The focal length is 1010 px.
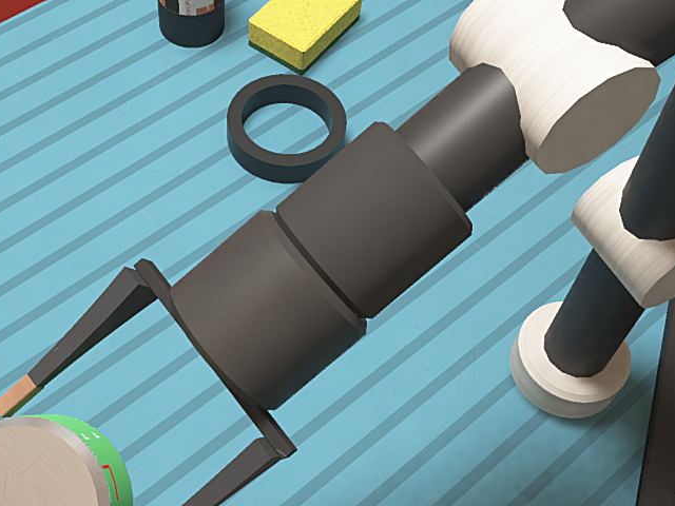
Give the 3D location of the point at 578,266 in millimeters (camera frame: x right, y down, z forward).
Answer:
(193, 11, 815)

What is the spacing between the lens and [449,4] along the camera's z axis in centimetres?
96.8

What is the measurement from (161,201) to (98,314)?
364mm

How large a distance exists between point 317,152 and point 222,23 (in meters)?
0.175

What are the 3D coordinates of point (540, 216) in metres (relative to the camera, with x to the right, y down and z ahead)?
(0.167, -0.030, 0.839)

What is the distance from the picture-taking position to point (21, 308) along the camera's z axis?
0.747m

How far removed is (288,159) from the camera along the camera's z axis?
81.7 cm

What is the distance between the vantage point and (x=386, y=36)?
3.074 ft

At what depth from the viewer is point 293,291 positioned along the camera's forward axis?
41.7 centimetres

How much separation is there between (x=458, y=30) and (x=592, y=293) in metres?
0.260

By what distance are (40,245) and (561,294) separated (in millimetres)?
410

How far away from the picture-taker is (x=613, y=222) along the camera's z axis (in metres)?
0.590

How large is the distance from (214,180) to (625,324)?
0.351 m

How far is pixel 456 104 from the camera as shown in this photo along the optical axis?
42.8 centimetres

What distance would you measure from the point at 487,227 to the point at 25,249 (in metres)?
0.369

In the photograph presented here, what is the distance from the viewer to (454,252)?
31.93 inches

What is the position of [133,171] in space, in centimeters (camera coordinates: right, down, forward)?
(-16.8, -6.7, 82.6)

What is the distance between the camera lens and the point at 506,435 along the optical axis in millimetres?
728
